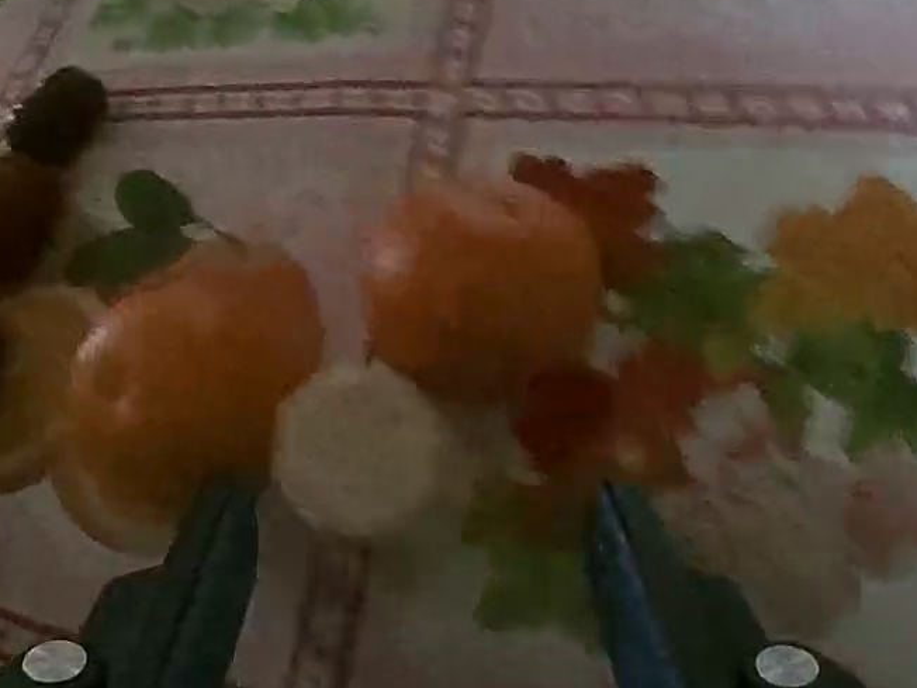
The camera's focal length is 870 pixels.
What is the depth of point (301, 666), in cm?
12.5
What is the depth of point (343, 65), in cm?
18.8
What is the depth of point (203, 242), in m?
0.172
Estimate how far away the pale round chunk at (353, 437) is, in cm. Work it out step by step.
True span ≈ 2.5 cm
Edge pixels: (321, 372), (402, 533)
Span in pixels = √((402 − 321)² + (533 − 372)²) = 180 px
Distance from the camera = focal length × true span / span in pixels = 870 × 2.5 / 180 = 12.1 cm
